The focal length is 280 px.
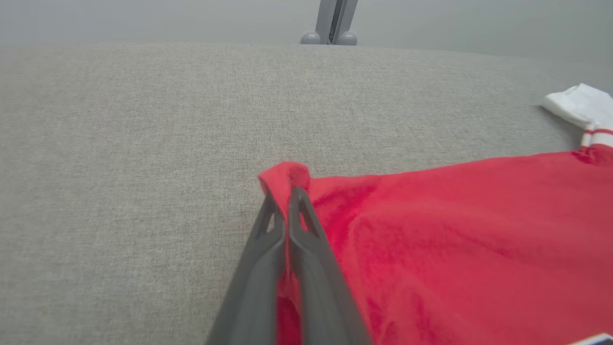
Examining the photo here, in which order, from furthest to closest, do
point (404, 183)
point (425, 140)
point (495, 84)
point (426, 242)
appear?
point (495, 84) → point (425, 140) → point (404, 183) → point (426, 242)

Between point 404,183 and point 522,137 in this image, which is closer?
point 404,183

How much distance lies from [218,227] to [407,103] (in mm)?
172

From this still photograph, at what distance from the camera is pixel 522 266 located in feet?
0.469

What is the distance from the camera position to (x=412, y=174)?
168 millimetres

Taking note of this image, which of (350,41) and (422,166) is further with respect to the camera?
(350,41)

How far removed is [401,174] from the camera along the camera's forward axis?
16.7 centimetres

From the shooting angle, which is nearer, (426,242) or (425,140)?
(426,242)

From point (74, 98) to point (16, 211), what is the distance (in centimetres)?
9.1

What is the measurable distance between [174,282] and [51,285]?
0.052m

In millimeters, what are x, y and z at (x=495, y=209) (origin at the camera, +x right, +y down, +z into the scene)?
(108, 21, 161)

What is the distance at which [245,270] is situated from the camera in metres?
0.070

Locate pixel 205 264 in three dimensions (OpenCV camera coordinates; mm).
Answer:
(-46, 42, 123)

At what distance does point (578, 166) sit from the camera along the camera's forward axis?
196 mm

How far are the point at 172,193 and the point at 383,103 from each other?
0.164 m

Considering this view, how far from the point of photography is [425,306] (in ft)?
0.395

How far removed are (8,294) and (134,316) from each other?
56 millimetres

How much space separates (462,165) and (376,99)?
8.0cm

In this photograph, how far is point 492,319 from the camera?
124mm

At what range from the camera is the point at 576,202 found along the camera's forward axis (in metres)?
0.175

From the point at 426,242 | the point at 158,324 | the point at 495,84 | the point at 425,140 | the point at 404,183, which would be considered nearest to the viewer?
the point at 158,324

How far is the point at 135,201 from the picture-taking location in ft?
0.448

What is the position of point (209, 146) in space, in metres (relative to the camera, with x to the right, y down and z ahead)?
(-0.059, -0.015, 0.166)
